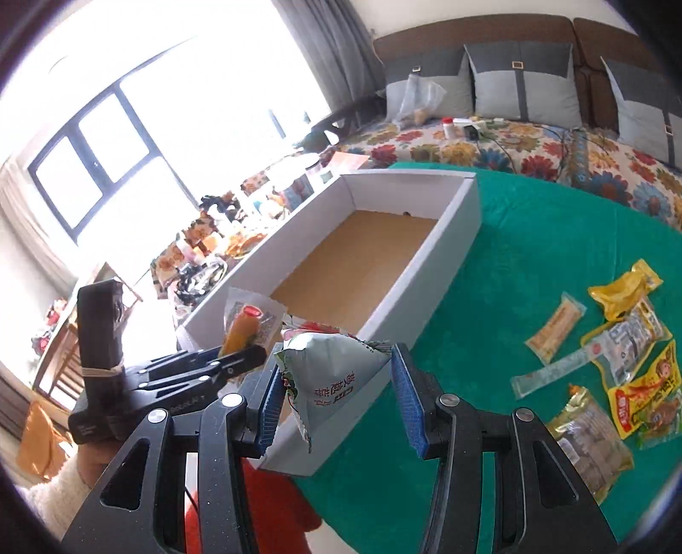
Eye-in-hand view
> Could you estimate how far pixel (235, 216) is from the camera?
112.3 cm
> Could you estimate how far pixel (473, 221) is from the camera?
37.4 cm
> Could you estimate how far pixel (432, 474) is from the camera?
20.5 cm
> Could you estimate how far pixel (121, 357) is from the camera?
13.8 cm
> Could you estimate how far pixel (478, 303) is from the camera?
32.1 cm
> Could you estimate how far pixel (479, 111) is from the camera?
94.9 cm
